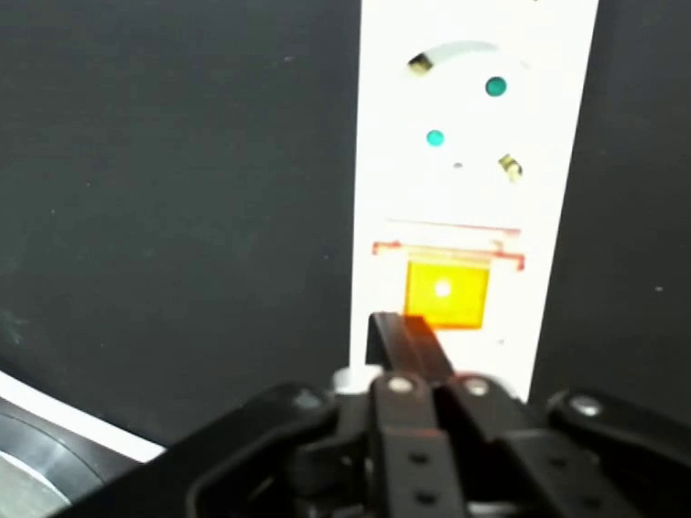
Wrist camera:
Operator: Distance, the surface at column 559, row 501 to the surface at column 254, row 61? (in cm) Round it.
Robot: 16 cm.
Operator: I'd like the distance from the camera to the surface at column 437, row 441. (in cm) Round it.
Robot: 10 cm.
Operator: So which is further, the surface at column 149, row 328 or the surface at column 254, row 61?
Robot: The surface at column 149, row 328.
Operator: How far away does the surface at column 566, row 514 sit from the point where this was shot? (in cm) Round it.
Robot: 9 cm.
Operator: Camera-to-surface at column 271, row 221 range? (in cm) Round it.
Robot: 22 cm.
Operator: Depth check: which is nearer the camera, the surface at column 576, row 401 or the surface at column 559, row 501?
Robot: The surface at column 559, row 501.
